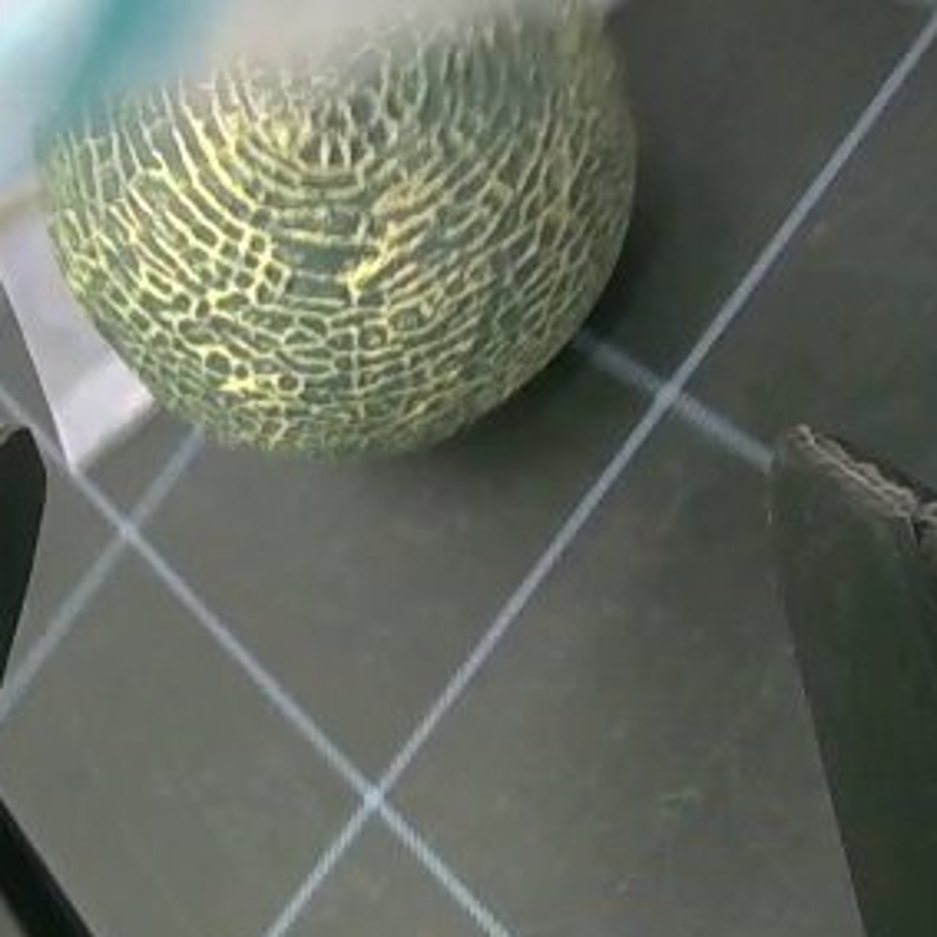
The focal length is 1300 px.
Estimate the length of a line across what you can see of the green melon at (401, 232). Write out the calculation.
True size ≈ 10.7 cm
Edge pixels: (93, 318), (632, 169)
Size in the image = √((632 - 93)² + (318 - 169)²) = 559 px
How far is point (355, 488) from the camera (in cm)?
31.4
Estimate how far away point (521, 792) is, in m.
0.264
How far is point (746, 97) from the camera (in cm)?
30.2
